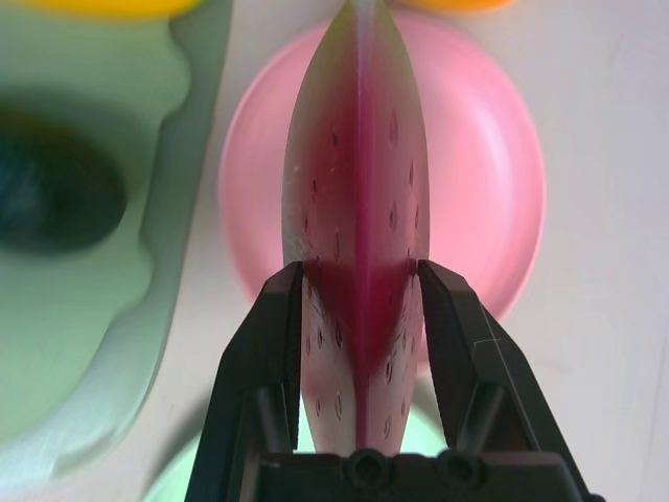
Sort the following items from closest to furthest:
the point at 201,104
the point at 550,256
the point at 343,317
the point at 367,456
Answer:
the point at 367,456 < the point at 343,317 < the point at 201,104 < the point at 550,256

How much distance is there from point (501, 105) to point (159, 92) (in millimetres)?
191

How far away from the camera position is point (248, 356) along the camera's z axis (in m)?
0.08

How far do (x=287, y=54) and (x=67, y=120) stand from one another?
11.1 centimetres

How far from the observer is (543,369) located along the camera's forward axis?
0.925ft

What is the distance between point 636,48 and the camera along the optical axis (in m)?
0.30

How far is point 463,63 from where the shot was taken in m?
0.23

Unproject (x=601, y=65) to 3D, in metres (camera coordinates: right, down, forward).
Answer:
(0.193, -0.131, 0.288)

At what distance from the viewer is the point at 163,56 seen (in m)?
0.20

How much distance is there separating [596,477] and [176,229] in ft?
1.12

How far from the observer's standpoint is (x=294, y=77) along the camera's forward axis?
0.21 meters

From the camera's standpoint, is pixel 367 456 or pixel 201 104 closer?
pixel 367 456

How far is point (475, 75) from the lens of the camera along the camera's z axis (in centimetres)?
23.8

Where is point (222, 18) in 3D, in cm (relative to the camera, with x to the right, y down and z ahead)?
(-5.4, -11.8, 20.8)

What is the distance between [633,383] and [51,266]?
0.39 meters

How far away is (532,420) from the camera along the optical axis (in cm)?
7.2

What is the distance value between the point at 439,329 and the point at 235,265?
135mm

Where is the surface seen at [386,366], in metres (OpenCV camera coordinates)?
(0.015, 0.031, 0.108)

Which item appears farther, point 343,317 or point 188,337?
point 188,337

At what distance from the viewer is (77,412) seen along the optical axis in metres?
0.20

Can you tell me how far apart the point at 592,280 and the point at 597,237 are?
0.03 meters

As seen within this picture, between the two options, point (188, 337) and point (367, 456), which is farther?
point (188, 337)

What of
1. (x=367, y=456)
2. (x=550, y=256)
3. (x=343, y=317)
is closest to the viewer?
(x=367, y=456)
